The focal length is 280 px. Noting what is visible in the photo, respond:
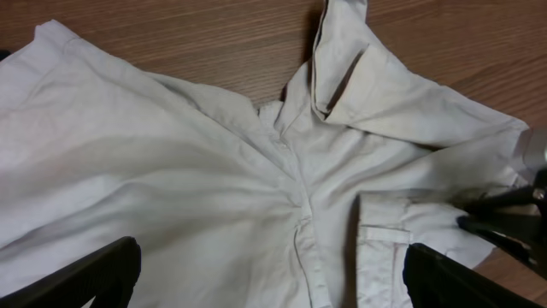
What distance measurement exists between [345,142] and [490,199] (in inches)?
5.82

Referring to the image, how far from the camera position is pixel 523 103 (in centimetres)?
36.3

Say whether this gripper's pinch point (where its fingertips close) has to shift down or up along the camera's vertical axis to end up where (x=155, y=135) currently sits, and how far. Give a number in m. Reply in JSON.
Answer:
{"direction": "up", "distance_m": 0.053}

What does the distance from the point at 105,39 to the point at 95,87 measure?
0.05 m

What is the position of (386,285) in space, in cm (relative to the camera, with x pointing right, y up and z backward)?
(10.8, -12.5, -26.5)

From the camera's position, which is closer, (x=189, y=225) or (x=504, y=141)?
(x=189, y=225)

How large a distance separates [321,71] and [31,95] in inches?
11.50

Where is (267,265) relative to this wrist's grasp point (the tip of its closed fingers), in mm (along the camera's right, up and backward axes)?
(-6, -80, -189)

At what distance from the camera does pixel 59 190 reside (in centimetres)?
25.3

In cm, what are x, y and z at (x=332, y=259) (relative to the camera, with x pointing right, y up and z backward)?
(6.2, -11.2, -29.6)

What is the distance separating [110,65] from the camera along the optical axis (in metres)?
0.28

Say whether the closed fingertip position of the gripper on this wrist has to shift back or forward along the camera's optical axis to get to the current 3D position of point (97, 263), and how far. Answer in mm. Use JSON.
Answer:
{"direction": "back", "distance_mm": 22}

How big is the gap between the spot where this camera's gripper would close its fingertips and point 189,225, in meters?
0.20

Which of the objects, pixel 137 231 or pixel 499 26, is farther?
pixel 499 26

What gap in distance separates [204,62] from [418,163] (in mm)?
267

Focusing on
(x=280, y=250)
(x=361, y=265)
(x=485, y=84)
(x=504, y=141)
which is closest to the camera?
(x=361, y=265)

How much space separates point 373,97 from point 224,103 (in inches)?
6.59

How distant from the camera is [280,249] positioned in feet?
0.95

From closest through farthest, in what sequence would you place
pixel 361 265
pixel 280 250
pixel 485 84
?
pixel 361 265, pixel 280 250, pixel 485 84

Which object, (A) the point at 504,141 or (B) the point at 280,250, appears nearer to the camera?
(B) the point at 280,250

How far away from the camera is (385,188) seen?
1.036ft

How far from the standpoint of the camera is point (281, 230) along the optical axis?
11.44 inches

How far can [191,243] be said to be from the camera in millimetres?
274

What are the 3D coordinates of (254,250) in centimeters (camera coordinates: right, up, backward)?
(-2.1, -9.7, -28.4)

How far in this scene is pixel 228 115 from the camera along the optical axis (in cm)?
29.5

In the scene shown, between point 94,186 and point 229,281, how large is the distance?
6.34 inches

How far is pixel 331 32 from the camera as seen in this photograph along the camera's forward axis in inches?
12.43
